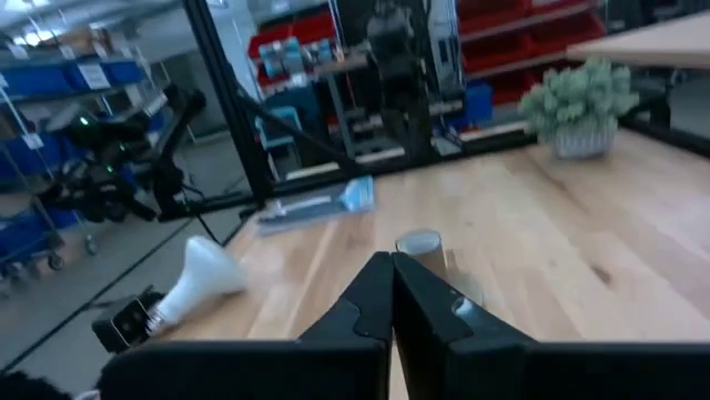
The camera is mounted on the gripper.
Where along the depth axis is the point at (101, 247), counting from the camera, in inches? Around 136.3 inches.
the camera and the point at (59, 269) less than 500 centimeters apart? Yes.
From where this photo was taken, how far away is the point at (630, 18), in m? Around 3.033 meters.
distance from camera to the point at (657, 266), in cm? Around 34.9 centimeters.
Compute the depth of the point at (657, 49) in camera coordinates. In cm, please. Around 80.2 centimeters.
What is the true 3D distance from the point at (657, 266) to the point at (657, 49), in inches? Around 28.4 inches.
